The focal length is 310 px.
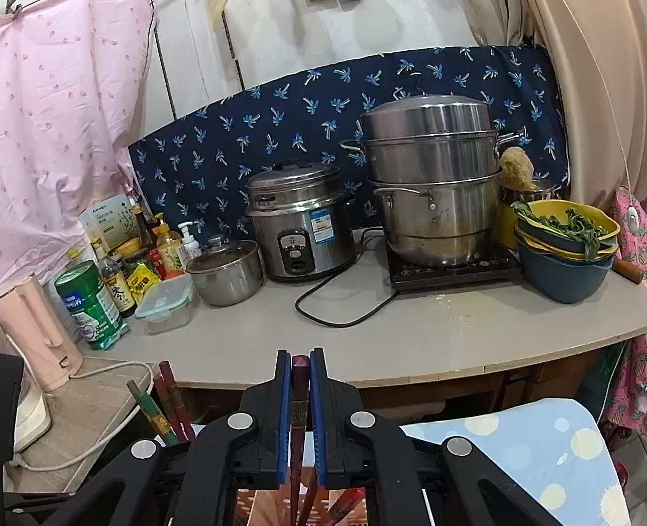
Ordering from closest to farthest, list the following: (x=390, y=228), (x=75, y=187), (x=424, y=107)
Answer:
1. (x=424, y=107)
2. (x=390, y=228)
3. (x=75, y=187)

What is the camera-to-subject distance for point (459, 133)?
460 mm

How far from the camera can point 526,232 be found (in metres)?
0.504

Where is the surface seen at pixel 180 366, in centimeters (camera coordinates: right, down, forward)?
(-27.2, 19.7, 52.8)

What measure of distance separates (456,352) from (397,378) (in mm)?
104

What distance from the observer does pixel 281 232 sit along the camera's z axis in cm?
69.1

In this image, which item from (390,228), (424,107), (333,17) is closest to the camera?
(424,107)

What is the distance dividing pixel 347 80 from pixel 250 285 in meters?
0.627

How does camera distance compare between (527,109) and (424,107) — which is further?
(527,109)

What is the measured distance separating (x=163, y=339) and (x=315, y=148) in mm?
666

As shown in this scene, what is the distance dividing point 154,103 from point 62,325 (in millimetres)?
895

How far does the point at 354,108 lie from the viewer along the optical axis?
811mm

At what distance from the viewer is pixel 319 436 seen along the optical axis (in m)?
0.072

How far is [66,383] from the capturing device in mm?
465

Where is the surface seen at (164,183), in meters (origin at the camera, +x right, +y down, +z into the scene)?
(-0.571, -0.299, 0.999)

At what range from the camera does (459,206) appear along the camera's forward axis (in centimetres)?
52.1

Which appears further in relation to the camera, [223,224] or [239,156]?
[223,224]

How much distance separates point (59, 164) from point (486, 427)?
1.177 meters

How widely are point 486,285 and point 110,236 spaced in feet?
3.528

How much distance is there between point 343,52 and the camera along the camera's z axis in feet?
2.760

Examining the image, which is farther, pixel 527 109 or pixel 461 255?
pixel 527 109

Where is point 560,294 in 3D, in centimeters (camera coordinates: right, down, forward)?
(45.0, 5.0, 46.0)

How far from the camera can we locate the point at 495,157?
0.506m
